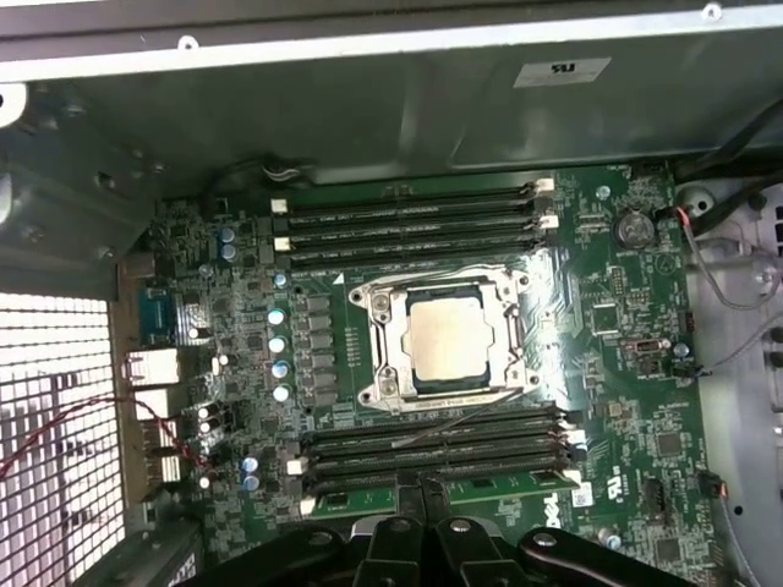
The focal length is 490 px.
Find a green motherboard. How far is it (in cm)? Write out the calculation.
Pixel: (286, 290)
Edges: (194, 403), (687, 373)
Span in pixels = sqrt((687 - 194)**2 + (403 - 373)**2) = 494 px
Real span ~ 27.0 cm
Distance = focal length * real span / span in pixels = 490 * 27.0 / 494 = 26.8 cm
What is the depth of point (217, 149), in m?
0.208
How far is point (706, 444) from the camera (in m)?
0.272
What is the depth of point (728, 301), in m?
0.289
